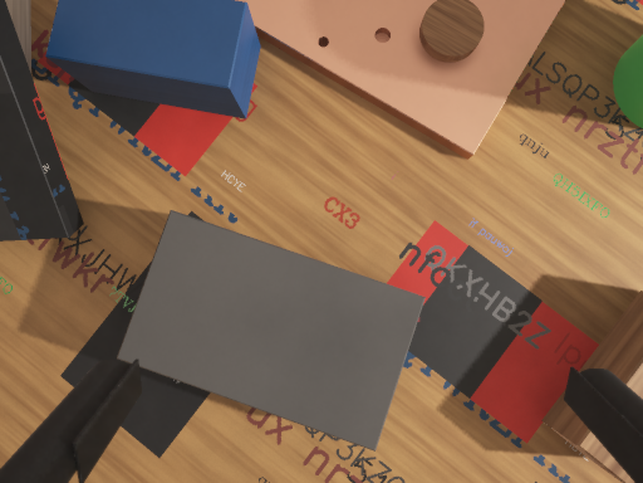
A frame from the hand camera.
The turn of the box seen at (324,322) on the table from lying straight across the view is 19°.
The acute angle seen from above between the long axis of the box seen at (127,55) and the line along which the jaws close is 9°.
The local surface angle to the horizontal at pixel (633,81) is 83°.
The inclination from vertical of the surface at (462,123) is 90°.
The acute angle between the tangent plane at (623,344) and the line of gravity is 0°.
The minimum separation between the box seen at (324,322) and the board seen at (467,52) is 8.5 cm.
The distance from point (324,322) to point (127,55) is 16.4 cm.
